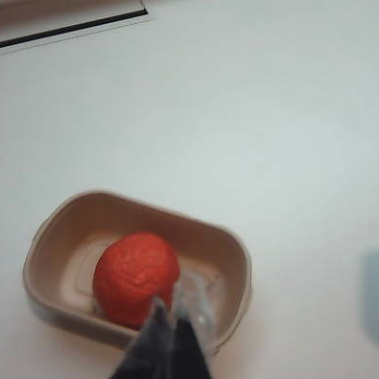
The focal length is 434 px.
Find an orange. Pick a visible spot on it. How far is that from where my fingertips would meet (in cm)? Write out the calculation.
Where the fingertips would meet: pixel (168, 324), depth ≈ 9.5 cm
Orange: pixel (134, 278), depth ≈ 33.9 cm
Ahead = object depth - fingertip depth = 33.9 - 9.5 = 24.4 cm
Right of the fingertips ≈ -5.0 cm
Down from the fingertips ≈ 6.2 cm
Distance = √(ahead² + right² + down²) = √(24.4² + (-5.0)² + 6.2²) = 25.7 cm
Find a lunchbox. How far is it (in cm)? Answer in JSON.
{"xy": [51, 245], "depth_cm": 39.5}
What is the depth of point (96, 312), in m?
0.385
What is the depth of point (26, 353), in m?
0.367
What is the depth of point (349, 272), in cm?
42.5
